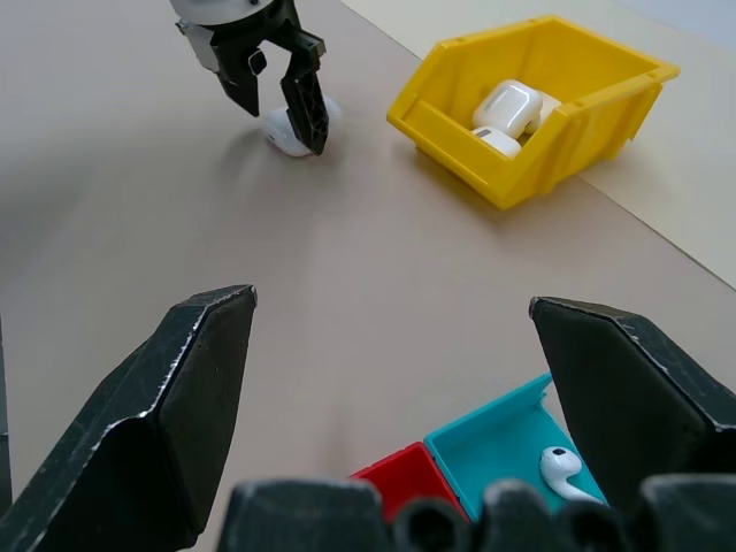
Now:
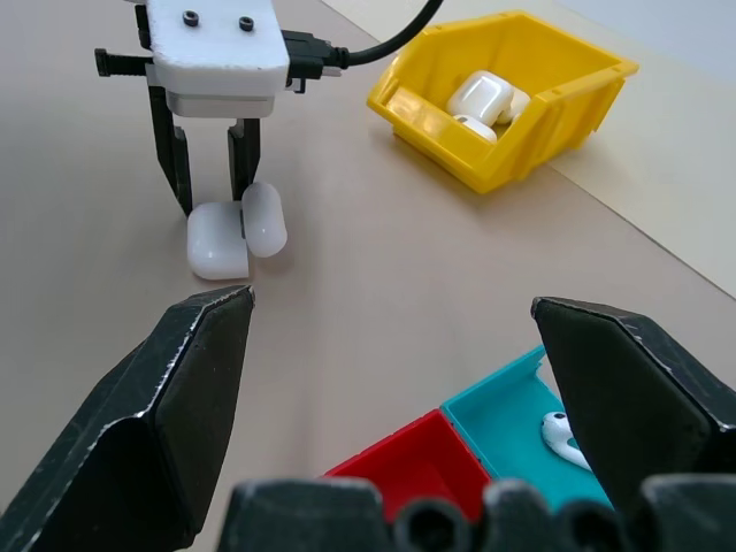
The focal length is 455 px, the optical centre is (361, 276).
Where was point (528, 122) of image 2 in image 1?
[548, 136]
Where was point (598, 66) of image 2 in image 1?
[635, 71]
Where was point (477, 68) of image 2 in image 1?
[505, 77]
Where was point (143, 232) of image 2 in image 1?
[162, 252]
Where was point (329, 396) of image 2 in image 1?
[325, 419]
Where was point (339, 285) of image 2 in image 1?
[346, 306]
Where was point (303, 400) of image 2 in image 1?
[298, 422]
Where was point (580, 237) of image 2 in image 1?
[608, 255]
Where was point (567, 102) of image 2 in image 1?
[592, 114]
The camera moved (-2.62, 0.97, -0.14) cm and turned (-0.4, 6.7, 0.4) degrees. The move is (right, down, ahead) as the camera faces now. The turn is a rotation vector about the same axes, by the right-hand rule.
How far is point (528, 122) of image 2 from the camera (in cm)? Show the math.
In image 1: (548, 136)
Lens distortion: small
Without the rotation = (548, 136) rotated by (0.4, -6.7, -0.4) degrees = (488, 137)
Shift in x = 488 − 528 = -40 px
Pixels from centre = 488 − 361 = 127 px
Depth = (focal length × move right − pixels from centre × move ahead) ÷ shift = (455 × (-2.62) − 127 × (-0.14)) ÷ (-40) = (-1192.1 − (-17.78)) ÷ (-40) = -1174.32 ÷ (-40) = 29.4 cm
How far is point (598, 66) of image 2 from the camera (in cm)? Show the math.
In image 1: (635, 71)
Lens distortion: small
Without the rotation = (635, 71) rotated by (0.4, -6.7, -0.4) degrees = (566, 78)
Shift in x = 566 − 598 = -32 px
Pixels from centre = 566 − 361 = 205 px
Depth = (focal length × move right − pixels from centre × move ahead) ÷ shift = (455 × (-2.62) − 205 × (-0.14)) ÷ (-32) = (-1192.1 − (-28.7)) ÷ (-32) = -1163.4 ÷ (-32) = 36.4 cm
